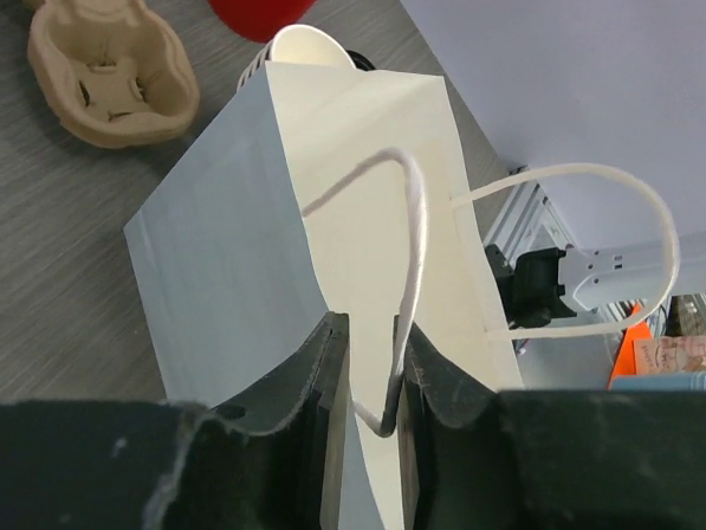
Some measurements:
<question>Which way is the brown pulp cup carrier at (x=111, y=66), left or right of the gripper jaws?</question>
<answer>left</answer>
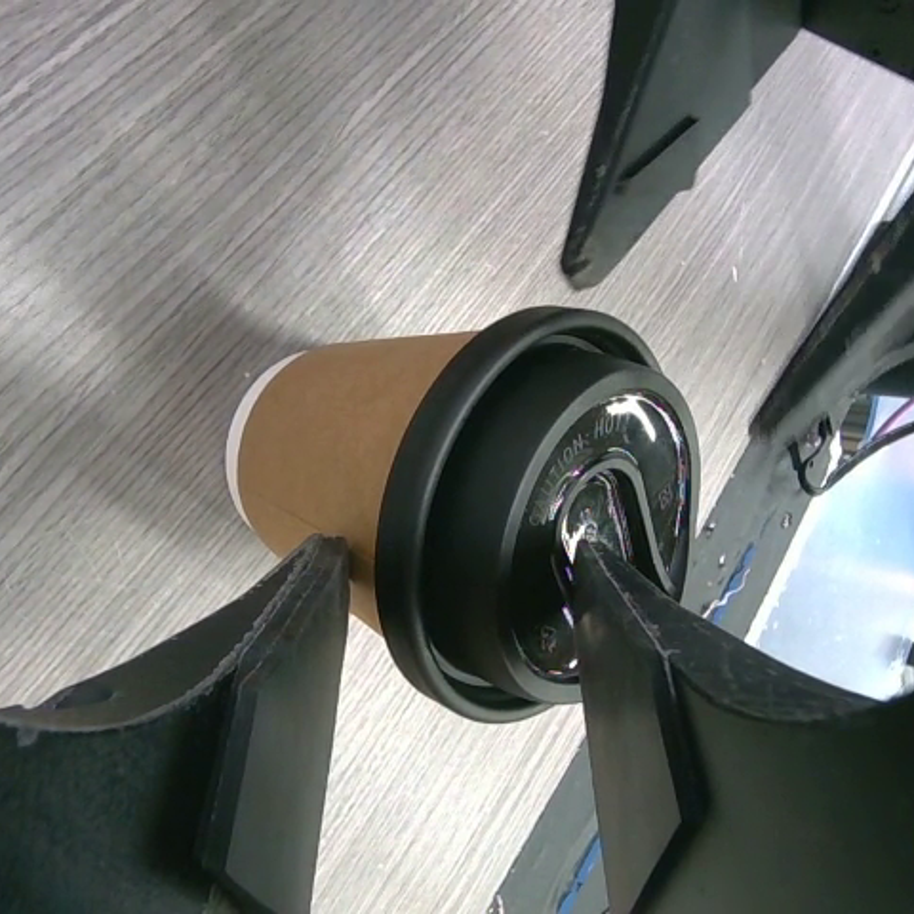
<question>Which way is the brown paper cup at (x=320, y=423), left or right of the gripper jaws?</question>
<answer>left</answer>
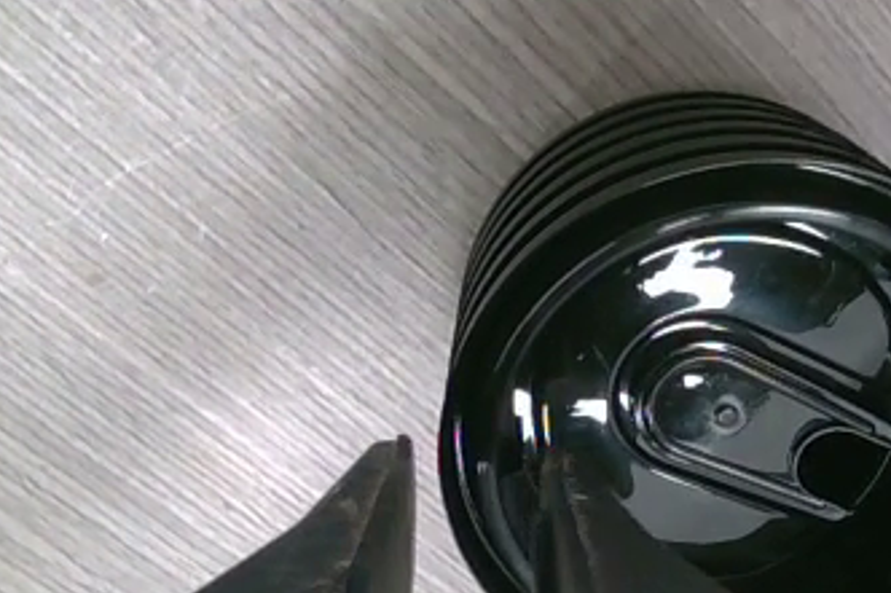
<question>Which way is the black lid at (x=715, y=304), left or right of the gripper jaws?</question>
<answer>right</answer>
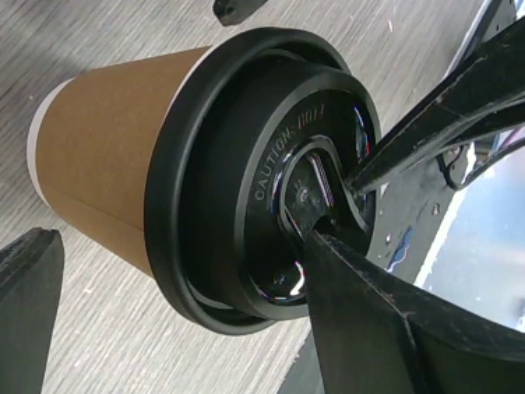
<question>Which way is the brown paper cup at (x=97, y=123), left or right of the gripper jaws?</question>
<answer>left</answer>
